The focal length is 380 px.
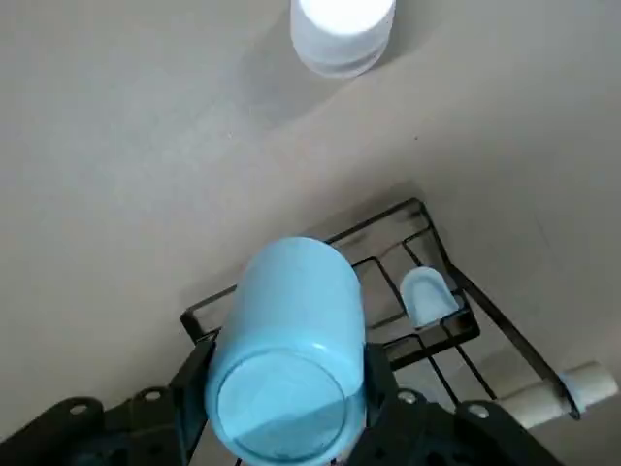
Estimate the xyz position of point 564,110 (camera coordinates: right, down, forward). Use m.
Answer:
(0.195, -0.099, 0.289)

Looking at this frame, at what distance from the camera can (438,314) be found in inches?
6.32

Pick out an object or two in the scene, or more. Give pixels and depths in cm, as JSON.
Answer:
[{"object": "cup", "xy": [288, 364], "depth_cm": 11.5}]

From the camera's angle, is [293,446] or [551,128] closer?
[293,446]

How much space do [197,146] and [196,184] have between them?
3.1 cm

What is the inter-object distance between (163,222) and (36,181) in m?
0.111

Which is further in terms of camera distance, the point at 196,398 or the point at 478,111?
the point at 478,111

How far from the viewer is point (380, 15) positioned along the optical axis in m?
0.204

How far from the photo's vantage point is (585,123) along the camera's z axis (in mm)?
291

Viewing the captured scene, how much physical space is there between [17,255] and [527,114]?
17.40 inches

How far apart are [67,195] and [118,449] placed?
0.986ft

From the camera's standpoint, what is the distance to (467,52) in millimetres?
282

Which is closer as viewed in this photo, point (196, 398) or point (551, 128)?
point (196, 398)

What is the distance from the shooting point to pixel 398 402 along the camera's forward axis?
0.104 meters

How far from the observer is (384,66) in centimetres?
28.6

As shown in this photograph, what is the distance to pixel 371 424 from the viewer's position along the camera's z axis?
4.87 inches

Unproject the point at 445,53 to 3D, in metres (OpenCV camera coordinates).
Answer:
(0.101, -0.140, 0.283)

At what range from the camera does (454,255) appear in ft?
1.042
